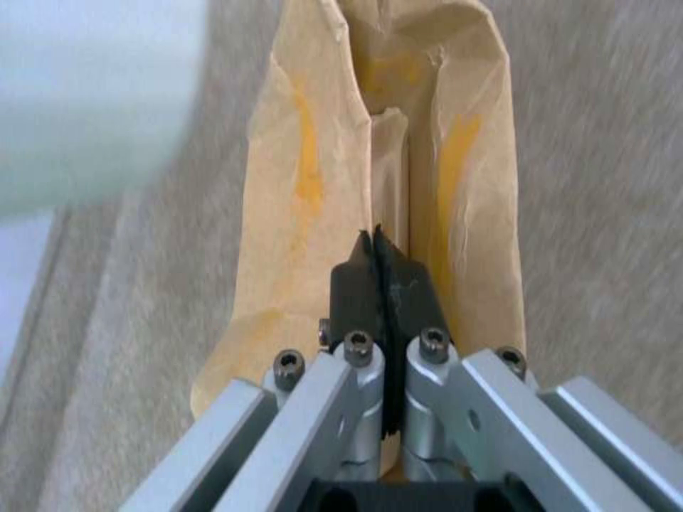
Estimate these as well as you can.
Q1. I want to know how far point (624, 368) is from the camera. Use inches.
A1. 9.6

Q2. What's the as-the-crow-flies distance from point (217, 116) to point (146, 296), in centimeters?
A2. 21.0

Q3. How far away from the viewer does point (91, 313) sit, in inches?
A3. 20.3

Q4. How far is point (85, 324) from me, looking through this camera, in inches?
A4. 20.3

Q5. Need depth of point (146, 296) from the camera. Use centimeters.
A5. 47.0

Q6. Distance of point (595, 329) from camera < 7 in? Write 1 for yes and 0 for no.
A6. 0

